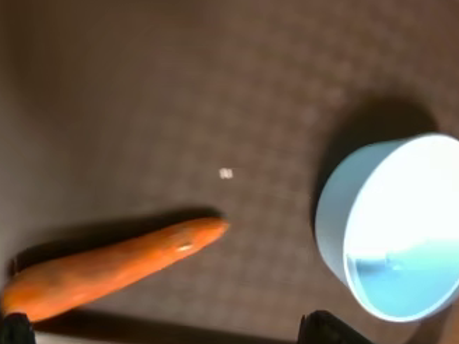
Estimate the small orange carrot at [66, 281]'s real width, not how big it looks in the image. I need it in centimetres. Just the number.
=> 2.3
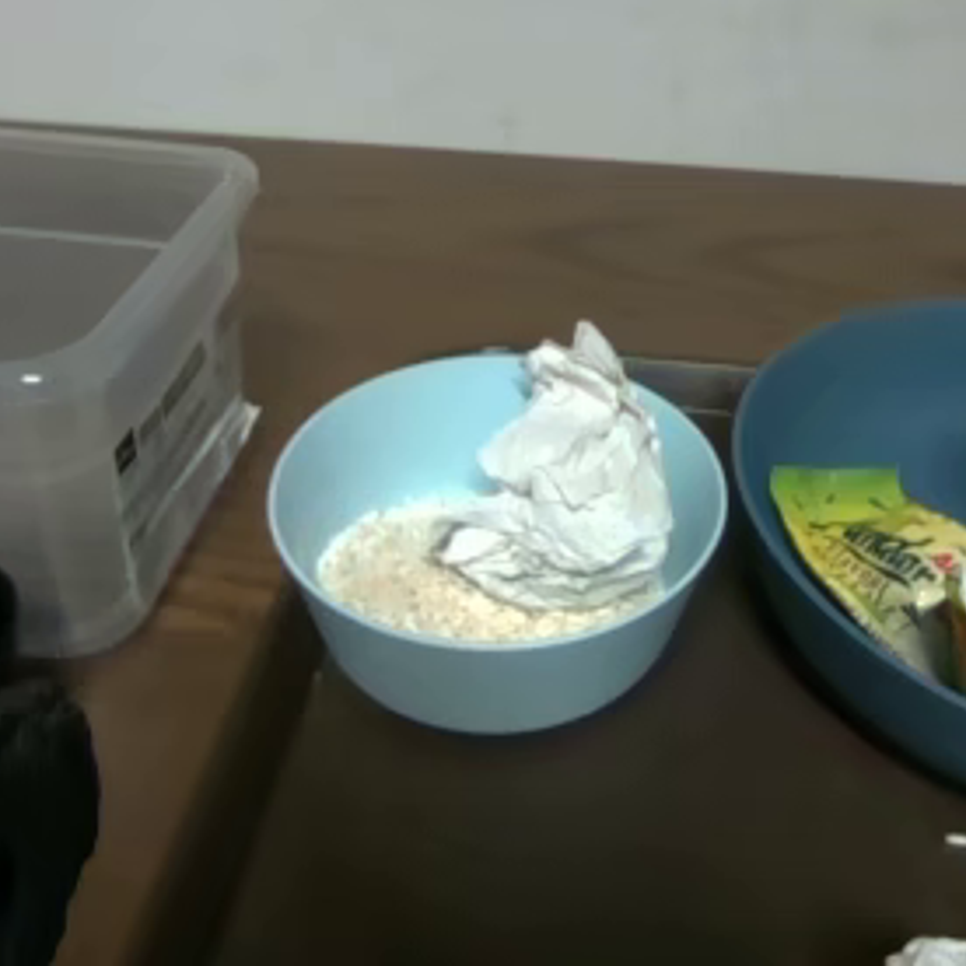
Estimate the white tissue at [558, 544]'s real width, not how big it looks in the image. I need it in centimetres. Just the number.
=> 5.4
